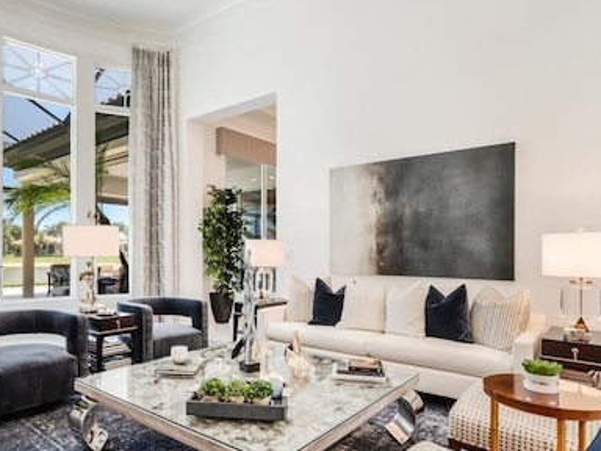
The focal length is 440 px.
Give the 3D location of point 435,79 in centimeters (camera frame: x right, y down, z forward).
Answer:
(121, -133, 439)

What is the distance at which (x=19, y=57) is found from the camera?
17.8 ft

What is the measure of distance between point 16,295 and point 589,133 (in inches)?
244

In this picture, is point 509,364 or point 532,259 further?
point 532,259

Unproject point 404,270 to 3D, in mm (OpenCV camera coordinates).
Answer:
(976, 448, 4399)

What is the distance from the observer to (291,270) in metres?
5.20

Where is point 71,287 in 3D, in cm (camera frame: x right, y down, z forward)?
(-313, 85, 561)

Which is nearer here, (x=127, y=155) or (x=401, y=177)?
(x=401, y=177)

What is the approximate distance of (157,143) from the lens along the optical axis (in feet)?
20.5

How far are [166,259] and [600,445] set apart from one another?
5.67 metres

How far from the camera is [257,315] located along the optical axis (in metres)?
4.29

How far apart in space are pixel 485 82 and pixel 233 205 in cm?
379

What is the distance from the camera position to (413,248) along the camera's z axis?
14.3 feet

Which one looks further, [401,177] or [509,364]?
[401,177]

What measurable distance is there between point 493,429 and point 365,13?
13.7 feet

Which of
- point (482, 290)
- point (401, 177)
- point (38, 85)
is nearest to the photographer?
point (482, 290)

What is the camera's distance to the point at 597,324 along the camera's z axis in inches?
140

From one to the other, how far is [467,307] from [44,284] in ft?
16.5

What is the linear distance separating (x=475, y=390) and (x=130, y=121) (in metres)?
5.53

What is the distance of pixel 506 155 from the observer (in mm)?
3975

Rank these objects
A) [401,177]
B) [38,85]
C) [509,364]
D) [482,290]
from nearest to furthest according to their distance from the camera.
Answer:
1. [509,364]
2. [482,290]
3. [401,177]
4. [38,85]

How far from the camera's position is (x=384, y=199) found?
4.54 meters

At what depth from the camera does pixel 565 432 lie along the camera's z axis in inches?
80.6
